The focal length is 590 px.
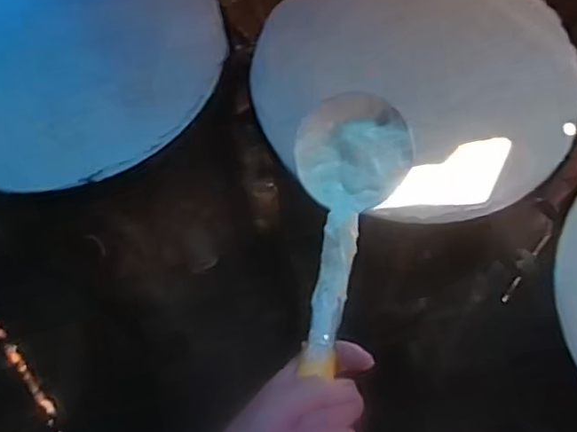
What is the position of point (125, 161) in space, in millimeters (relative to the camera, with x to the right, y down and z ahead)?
(-176, -59, 668)

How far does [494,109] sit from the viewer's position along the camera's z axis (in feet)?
2.13

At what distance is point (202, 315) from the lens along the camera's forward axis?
1.16 metres

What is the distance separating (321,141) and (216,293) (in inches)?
27.04

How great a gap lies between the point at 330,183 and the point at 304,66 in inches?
9.29

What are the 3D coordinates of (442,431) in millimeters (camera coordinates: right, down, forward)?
(274, 384, 1014)

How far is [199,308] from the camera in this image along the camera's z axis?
3.770ft

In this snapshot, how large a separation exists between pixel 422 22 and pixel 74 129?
415mm

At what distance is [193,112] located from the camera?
2.257 ft

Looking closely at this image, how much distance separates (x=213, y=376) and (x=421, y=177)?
728 millimetres

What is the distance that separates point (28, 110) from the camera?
2.326 ft

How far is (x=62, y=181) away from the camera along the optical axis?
65.7 centimetres

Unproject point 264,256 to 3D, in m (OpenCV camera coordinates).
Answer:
(-0.045, 0.081, 1.153)

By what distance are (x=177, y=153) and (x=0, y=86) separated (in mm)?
212

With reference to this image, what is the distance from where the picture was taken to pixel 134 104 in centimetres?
69.6

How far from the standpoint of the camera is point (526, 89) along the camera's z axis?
65.9 centimetres

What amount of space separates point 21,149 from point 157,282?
1.073 ft

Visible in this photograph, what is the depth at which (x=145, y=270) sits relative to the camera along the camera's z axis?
90.0 cm
